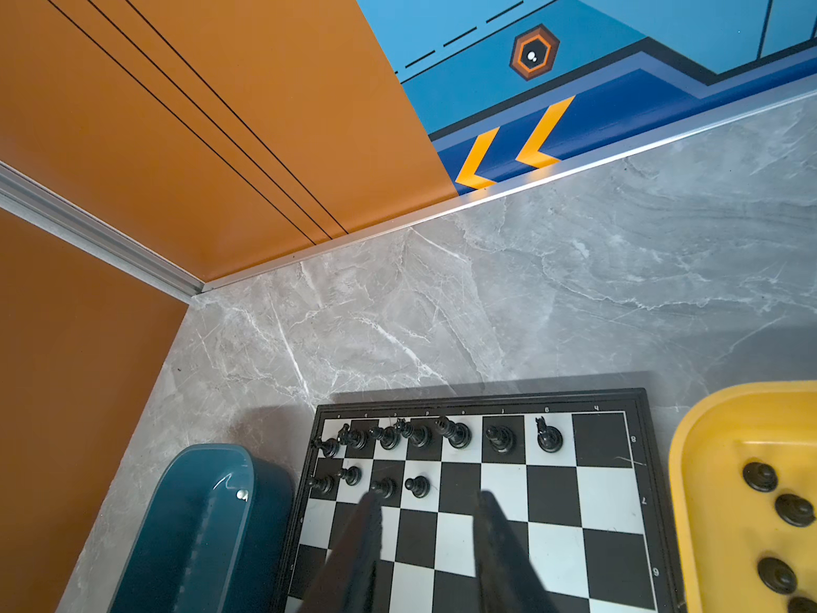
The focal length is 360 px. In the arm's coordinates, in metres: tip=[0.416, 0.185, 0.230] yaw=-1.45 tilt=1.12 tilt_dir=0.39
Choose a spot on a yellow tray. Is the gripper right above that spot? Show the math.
Yellow tray: pixel (811, 436)
Where the gripper would land: (561, 536)
Gap right in the image ≈ 0.150 m
Gap up in the image ≈ 0.043 m
Image right, in the arm's axes = (cos(yaw), sin(yaw)) = (cos(-1.45), sin(-1.45)) = (0.121, -0.993)
Image up, in the arm's axes = (-sin(yaw), cos(yaw)) = (0.993, 0.121)
Move = gap right × image right + gap up × image up = 0.150 × (0.121, -0.993) + 0.043 × (0.993, 0.121) = (0.061, -0.144) m
Goal = tip + move = (0.416, 0.185) + (0.061, -0.144) = (0.477, 0.041) m
Distance to move = √(0.061² + (-0.144)²) = 0.156 m
Lined up (within 0.02 m)? 0.156 ≥ 0.02, so no
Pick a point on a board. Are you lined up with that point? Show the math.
Board: pixel (582, 499)
Where the gripper would land: (561, 536)
Gap right in the image ≈ 0.018 m
Gap up in the image ≈ 0.020 m
Image right, in the arm's axes = (cos(yaw), sin(yaw)) = (cos(-1.45), sin(-1.45)) = (0.121, -0.993)
Image up, in the arm's axes = (-sin(yaw), cos(yaw)) = (0.993, 0.121)
Move = gap right × image right + gap up × image up = 0.018 × (0.121, -0.993) + 0.020 × (0.993, 0.121) = (0.022, -0.015) m
Goal = tip + move = (0.416, 0.185) + (0.022, -0.015) = (0.438, 0.170) m
Distance to move = √(0.022² + (-0.015)²) = 0.027 m
Lined up (within 0.02 m)? 0.027 ≥ 0.02, so no
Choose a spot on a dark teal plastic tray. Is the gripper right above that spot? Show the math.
Dark teal plastic tray: pixel (196, 583)
Where the gripper would land: (561, 536)
Gap right in the image ≈ -0.398 m
Gap up in the image ≈ -0.030 m
Image right, in the arm's axes = (cos(yaw), sin(yaw)) = (cos(-1.45), sin(-1.45)) = (0.121, -0.993)
Image up, in the arm's axes = (-sin(yaw), cos(yaw)) = (0.993, 0.121)
Move = gap right × image right + gap up × image up = -0.398 × (0.121, -0.993) + (-0.030) × (0.993, 0.121) = (-0.078, 0.392) m
Goal = tip + move = (0.416, 0.185) + (-0.078, 0.392) = (0.338, 0.577) m
Distance to move = √((-0.078)² + 0.392²) = 0.400 m
Lined up (within 0.02 m)? 0.400 ≥ 0.02, so no
